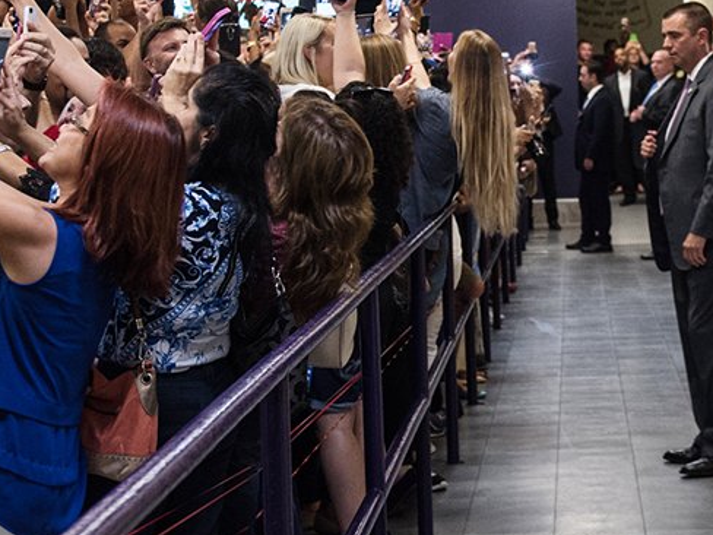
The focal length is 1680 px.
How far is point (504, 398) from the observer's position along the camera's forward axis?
7562 millimetres

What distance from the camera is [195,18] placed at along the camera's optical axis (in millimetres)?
5398

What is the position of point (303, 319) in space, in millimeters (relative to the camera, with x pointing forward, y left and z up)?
(3880, 123, -120)

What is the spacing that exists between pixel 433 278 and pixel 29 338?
321cm

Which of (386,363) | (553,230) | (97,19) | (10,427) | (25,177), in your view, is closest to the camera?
(10,427)

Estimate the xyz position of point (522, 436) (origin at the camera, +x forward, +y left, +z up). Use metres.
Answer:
(6.71, -0.66, -0.68)

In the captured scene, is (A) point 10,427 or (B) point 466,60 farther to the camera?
(B) point 466,60

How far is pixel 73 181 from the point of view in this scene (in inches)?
116

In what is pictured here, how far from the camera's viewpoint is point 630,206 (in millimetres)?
18908

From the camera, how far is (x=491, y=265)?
26.1 feet

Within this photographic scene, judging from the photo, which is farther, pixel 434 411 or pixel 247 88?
pixel 434 411

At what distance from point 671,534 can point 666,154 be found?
4.87 feet

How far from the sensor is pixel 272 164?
12.8ft

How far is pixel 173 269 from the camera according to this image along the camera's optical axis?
9.89 ft

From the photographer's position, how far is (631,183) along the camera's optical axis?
18.8 metres

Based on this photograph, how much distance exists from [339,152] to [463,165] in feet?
7.92

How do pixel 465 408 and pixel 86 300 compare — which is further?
pixel 465 408

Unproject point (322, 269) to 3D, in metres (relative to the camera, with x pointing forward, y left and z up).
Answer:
(3.85, 0.08, 0.00)

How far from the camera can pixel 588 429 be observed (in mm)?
6786

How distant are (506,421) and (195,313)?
401 centimetres

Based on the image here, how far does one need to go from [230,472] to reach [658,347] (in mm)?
5723

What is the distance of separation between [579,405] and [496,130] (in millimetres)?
1632

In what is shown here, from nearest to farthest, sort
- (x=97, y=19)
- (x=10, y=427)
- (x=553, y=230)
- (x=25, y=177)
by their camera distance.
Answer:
(x=10, y=427) < (x=25, y=177) < (x=97, y=19) < (x=553, y=230)
